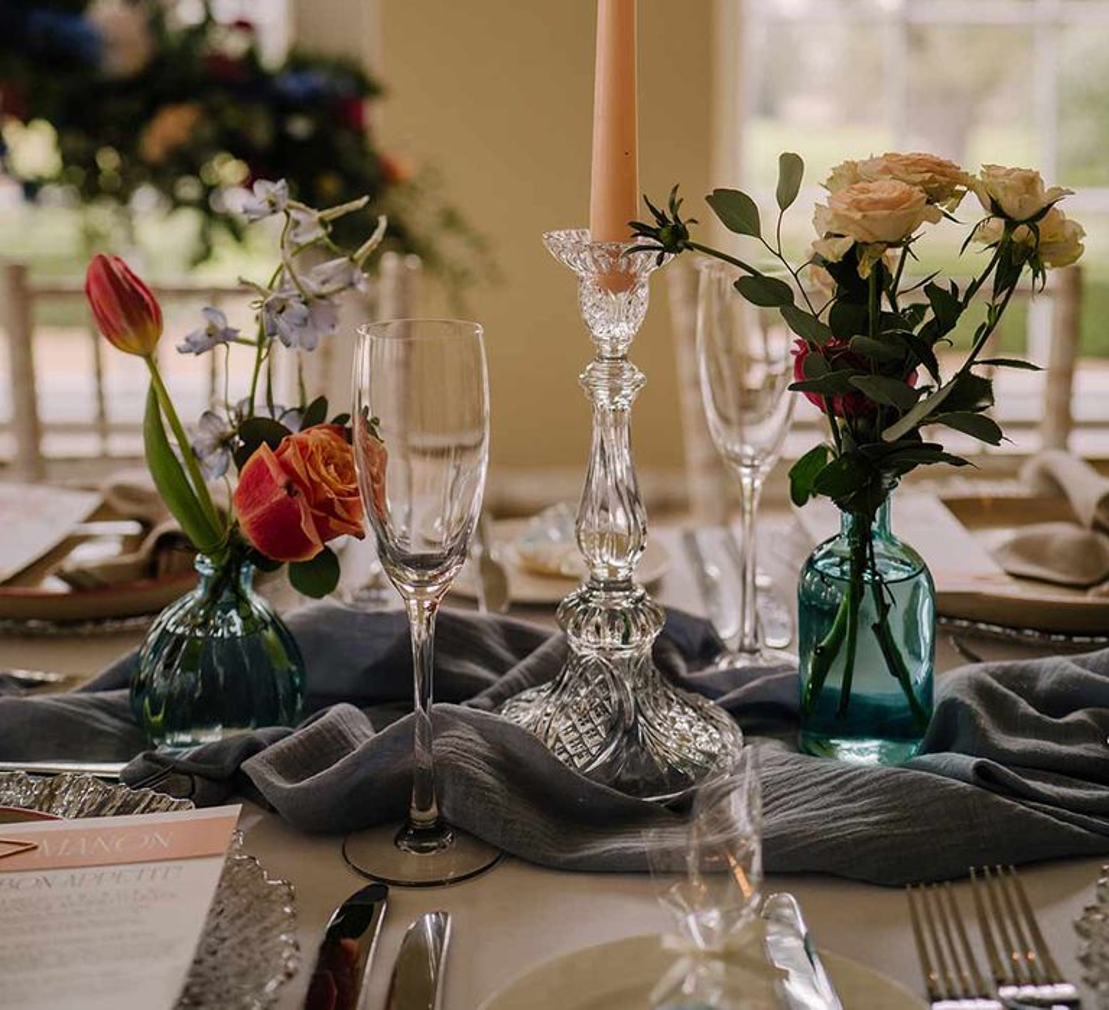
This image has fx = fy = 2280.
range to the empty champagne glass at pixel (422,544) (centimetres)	95.8
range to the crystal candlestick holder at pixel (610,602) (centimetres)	104.5
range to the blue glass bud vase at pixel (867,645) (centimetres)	103.5
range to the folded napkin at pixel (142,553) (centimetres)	129.4
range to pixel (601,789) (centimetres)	98.6
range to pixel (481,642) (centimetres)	115.0
